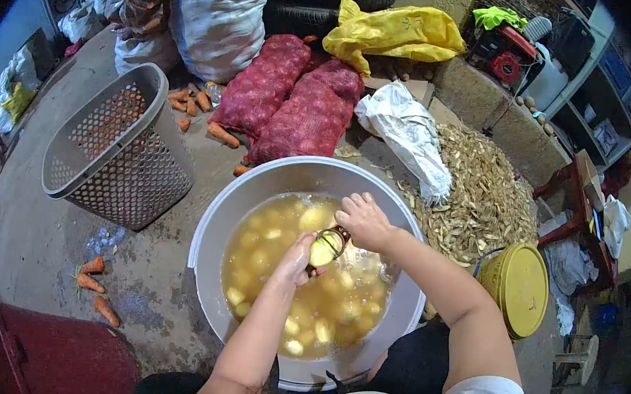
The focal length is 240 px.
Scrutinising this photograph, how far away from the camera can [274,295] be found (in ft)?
1.14

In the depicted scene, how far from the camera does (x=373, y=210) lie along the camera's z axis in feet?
1.40

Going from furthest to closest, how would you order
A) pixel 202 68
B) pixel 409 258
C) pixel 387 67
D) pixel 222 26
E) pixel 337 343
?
pixel 387 67 → pixel 202 68 → pixel 222 26 → pixel 337 343 → pixel 409 258

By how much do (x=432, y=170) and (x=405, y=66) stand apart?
2.154 ft

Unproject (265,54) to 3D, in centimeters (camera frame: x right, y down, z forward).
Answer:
(-20.8, -61.9, 86.1)

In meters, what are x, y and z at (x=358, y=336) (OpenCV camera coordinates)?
(0.120, 0.373, 0.548)

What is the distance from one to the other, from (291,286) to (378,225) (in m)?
0.18

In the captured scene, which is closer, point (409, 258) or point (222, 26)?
point (409, 258)

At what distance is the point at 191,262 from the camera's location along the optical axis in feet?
1.55

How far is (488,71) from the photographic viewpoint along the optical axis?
0.80 meters

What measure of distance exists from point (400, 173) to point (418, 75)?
0.81 meters

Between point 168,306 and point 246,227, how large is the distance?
375mm

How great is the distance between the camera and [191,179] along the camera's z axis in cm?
72.3

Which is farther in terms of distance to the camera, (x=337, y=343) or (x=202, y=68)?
(x=202, y=68)

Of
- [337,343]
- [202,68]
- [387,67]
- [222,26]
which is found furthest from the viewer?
[387,67]

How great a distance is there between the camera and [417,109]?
873mm

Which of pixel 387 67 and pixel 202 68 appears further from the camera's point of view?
pixel 387 67

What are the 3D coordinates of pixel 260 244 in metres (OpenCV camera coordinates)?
(-0.152, 0.130, 0.630)

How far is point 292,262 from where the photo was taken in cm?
37.7

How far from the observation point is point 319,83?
806 mm

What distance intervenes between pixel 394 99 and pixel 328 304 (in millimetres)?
813

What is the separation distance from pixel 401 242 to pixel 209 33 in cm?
92.2

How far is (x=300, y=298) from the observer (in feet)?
1.88
